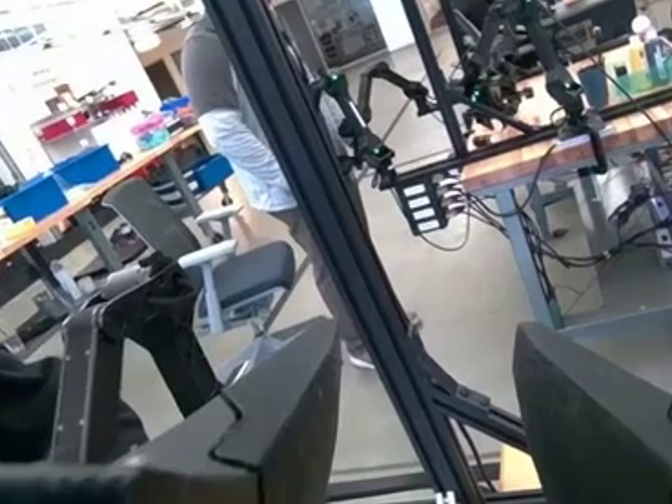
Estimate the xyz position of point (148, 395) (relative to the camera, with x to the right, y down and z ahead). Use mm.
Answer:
(-1027, 794, 3346)

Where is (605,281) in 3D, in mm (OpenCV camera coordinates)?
(945, 102, 2004)

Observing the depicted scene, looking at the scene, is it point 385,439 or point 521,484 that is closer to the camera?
point 521,484

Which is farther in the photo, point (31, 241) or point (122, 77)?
point (122, 77)

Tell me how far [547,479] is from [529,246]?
1.786m

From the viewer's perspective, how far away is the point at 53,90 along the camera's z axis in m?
5.102

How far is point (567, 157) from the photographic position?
1.615 metres

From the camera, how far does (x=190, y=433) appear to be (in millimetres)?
67

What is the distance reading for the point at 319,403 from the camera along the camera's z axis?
0.086 meters

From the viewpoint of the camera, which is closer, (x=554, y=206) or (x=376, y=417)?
(x=376, y=417)

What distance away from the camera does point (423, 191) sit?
191.2cm

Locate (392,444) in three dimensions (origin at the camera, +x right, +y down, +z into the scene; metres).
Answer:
(0.209, 0.701, 2.142)

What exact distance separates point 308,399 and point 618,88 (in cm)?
194.7

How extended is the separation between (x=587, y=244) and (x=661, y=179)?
428 mm

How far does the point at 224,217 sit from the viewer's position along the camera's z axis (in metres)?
3.431

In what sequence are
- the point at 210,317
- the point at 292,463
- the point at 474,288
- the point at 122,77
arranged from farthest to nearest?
the point at 122,77 → the point at 474,288 → the point at 210,317 → the point at 292,463

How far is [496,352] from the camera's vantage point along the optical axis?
89.76 inches

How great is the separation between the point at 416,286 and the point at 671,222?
4.334 ft

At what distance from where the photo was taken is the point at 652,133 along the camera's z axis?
5.030 ft

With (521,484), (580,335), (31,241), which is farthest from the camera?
(31,241)

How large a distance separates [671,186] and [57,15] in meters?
4.980

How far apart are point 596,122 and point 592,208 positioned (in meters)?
0.981

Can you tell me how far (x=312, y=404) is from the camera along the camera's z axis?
8.1 cm
